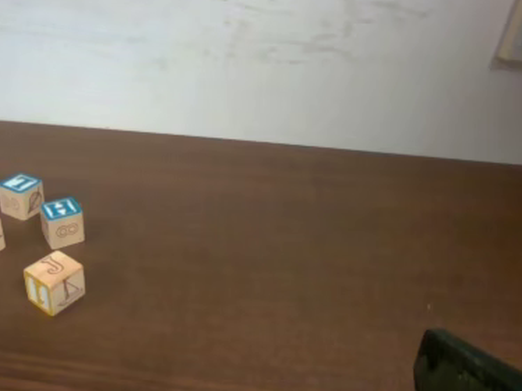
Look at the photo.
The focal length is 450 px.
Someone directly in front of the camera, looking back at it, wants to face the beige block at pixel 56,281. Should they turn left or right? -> Right.
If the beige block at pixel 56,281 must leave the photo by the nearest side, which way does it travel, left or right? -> Left.
